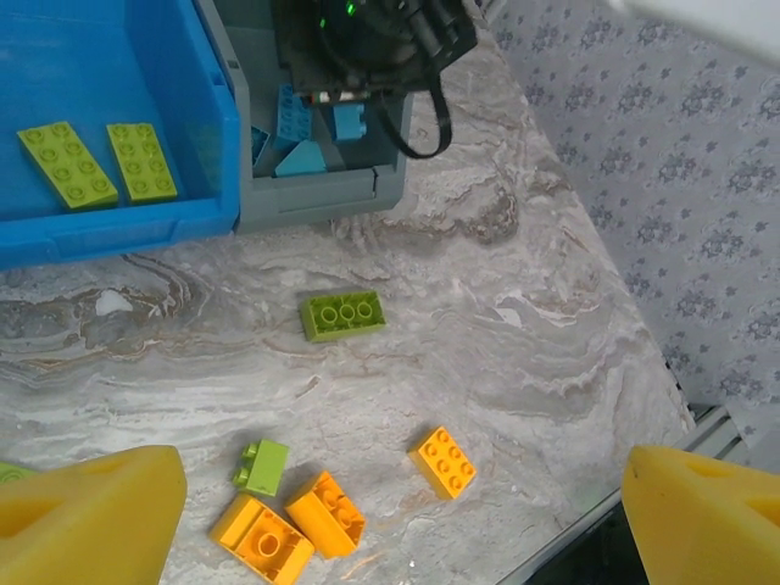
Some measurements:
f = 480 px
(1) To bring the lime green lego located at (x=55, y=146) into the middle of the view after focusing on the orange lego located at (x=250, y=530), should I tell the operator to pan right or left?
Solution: left
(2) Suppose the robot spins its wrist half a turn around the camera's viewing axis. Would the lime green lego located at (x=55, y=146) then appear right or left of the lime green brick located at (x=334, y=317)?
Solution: right
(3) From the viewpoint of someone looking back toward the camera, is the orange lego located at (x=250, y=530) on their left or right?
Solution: right
